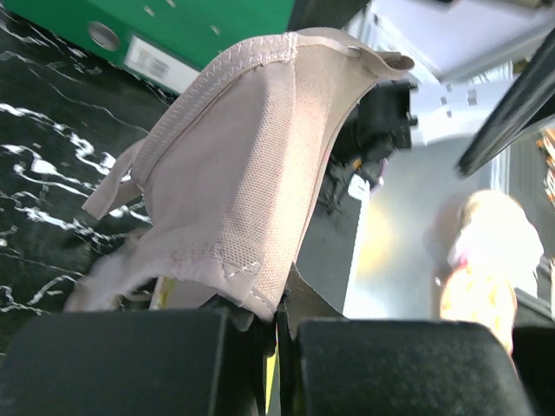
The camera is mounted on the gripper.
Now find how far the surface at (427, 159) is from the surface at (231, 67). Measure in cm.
65.0 centimetres
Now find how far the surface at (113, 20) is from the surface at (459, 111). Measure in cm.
37.4 centimetres
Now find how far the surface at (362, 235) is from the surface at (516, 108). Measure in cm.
45.6 centimetres
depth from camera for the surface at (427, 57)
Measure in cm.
71.3 centimetres
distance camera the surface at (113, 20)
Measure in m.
0.319 metres
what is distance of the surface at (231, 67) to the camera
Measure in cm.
10.7 centimetres
